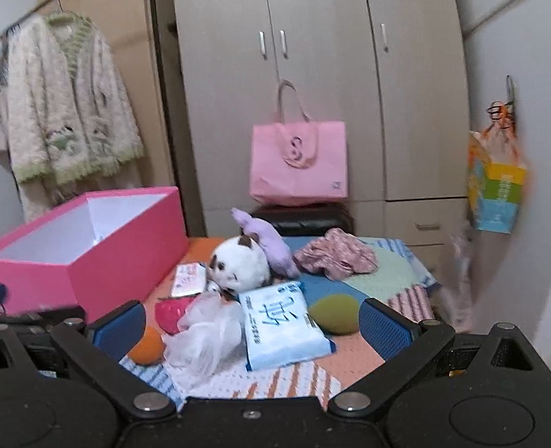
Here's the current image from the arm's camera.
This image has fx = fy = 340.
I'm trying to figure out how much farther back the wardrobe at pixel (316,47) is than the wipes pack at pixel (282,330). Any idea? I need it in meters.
~0.743m
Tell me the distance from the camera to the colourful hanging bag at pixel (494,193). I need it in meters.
~0.748m
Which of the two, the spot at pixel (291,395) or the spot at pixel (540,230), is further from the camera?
the spot at pixel (540,230)
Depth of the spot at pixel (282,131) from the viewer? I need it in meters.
~1.119m
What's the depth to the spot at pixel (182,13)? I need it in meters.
~1.066m
